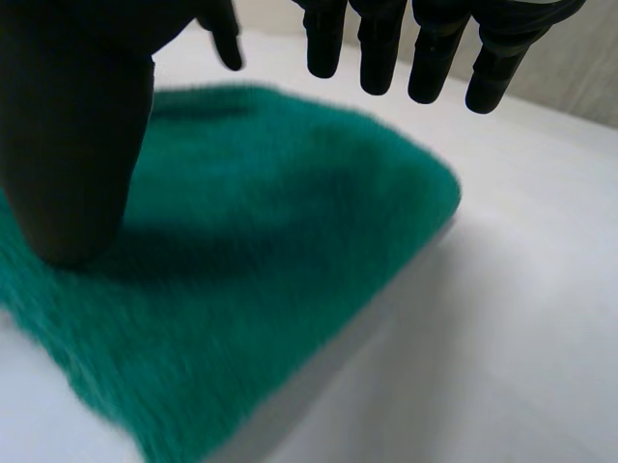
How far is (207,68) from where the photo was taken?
48.1 cm

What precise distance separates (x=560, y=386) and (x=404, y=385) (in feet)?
0.206

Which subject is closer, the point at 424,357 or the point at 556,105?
the point at 424,357

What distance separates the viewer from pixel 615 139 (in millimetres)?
466

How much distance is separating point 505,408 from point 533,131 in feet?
1.312

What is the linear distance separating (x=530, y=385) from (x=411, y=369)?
0.151ft

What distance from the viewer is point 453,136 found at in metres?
0.381

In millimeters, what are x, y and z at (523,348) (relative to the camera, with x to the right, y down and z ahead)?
(92, 51, 160)

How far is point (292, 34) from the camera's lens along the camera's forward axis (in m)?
0.824

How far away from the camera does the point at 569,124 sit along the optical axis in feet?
1.624

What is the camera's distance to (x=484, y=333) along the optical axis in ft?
0.541

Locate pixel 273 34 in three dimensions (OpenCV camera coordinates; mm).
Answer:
(-67, -405, 789)

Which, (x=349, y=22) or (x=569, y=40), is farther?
(x=349, y=22)

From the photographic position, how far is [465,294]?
0.184m

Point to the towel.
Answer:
(251,261)

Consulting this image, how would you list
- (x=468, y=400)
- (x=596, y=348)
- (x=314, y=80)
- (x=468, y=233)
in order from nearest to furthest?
(x=468, y=400) < (x=596, y=348) < (x=468, y=233) < (x=314, y=80)

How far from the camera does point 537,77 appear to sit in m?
0.573

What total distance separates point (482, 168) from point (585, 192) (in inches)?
3.26
